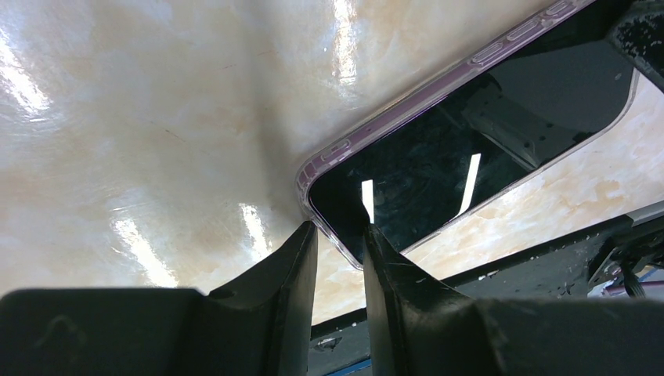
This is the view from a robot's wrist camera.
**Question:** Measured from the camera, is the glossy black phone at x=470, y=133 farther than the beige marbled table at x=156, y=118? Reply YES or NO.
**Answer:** YES.

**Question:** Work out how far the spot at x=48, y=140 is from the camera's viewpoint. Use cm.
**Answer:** 9.5

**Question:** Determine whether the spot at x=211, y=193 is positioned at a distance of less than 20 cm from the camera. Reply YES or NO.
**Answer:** YES.

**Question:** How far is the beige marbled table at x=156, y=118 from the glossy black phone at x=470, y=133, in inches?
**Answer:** 4.5

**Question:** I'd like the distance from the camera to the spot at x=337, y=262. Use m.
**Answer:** 0.179

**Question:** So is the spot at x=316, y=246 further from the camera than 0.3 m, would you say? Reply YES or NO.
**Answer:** NO.

